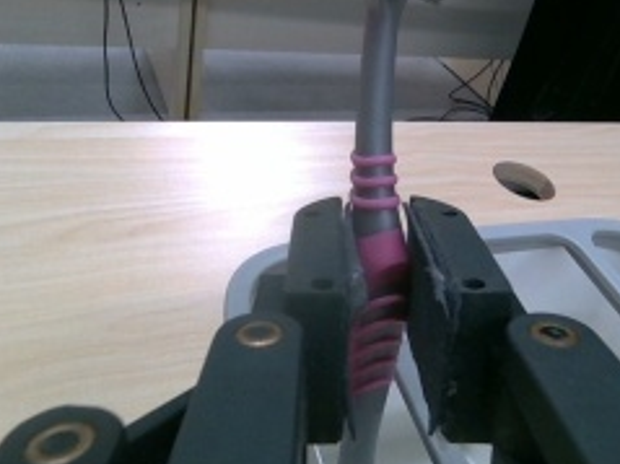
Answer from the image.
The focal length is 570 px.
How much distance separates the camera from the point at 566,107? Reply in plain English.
It's roughly 135.2cm from the lens.

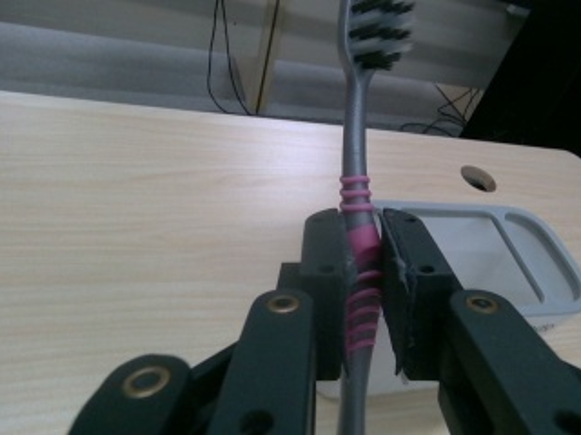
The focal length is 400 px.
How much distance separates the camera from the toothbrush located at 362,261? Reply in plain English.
It's roughly 9.5cm from the lens.

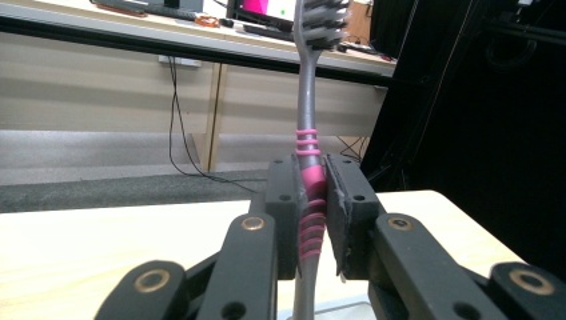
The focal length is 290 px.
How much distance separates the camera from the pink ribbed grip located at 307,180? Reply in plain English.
It's roughly 9.7cm from the lens.

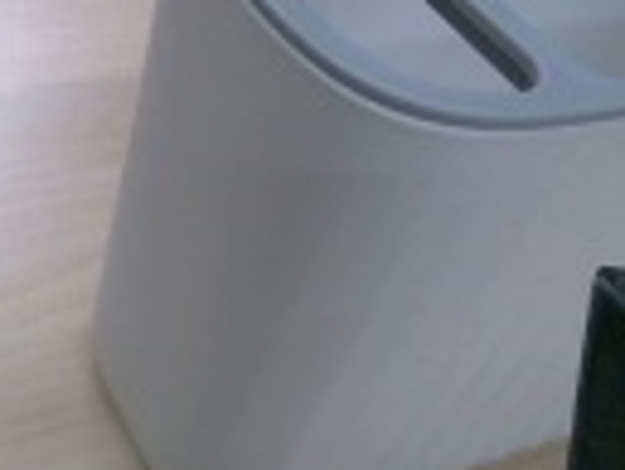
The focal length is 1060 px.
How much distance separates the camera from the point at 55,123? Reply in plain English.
It's roughly 29.3cm from the lens.

